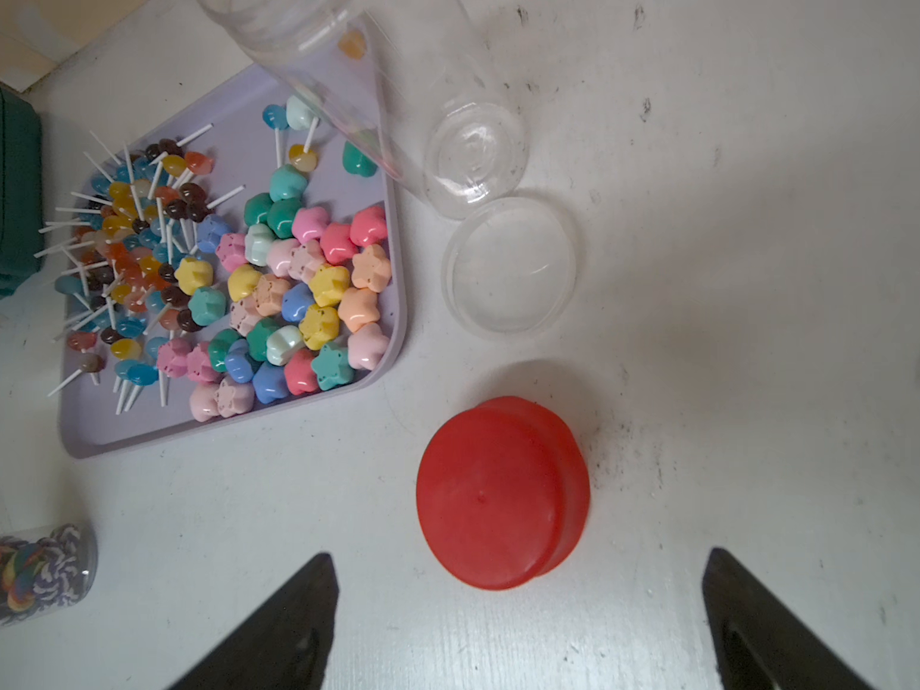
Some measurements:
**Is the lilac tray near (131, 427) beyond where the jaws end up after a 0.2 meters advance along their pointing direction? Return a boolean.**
False

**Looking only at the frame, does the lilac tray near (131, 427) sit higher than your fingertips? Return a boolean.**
True

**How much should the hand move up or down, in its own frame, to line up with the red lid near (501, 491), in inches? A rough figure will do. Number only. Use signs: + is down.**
1

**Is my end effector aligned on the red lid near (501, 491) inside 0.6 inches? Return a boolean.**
False

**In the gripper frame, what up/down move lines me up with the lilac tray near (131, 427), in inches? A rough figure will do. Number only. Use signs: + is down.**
3

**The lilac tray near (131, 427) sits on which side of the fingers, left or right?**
left

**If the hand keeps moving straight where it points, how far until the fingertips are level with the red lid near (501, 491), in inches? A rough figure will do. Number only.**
2

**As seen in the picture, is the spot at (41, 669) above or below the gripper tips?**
Below

